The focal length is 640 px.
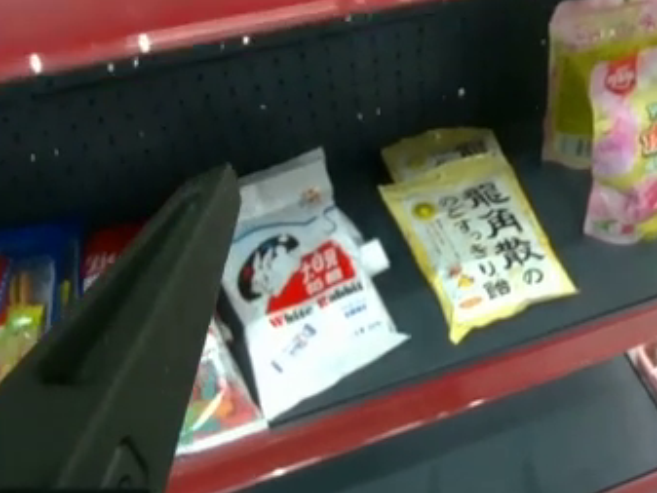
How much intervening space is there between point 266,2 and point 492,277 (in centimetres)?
39.3

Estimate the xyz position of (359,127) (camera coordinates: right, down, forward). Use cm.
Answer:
(3.4, -13.0, 70.3)

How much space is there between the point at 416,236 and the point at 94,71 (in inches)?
12.58

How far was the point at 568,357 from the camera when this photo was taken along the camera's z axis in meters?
0.570

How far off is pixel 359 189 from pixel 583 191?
24.4 centimetres

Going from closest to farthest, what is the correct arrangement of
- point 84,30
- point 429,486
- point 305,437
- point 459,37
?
point 84,30
point 305,437
point 459,37
point 429,486

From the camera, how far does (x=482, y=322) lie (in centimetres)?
56.1

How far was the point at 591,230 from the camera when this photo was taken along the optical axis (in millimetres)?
617

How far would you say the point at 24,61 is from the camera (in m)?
0.250

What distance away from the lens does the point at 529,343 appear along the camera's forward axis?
562 mm

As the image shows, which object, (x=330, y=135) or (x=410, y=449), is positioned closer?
(x=330, y=135)

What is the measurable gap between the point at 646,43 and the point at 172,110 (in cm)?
46.8

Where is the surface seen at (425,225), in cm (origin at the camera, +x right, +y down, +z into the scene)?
(9.5, -2.0, 61.9)

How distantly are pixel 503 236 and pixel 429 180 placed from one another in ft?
0.342

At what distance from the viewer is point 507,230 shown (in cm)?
60.8

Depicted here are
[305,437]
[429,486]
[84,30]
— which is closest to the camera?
[84,30]

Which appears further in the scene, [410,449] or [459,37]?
[410,449]

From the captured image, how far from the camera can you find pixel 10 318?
0.609 meters

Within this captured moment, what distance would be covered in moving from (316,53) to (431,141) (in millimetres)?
170

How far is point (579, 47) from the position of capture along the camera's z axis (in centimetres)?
57.8

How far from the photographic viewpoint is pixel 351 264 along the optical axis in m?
0.589

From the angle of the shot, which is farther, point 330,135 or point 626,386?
point 626,386

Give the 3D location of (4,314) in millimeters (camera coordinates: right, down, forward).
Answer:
(-275, 58, 613)
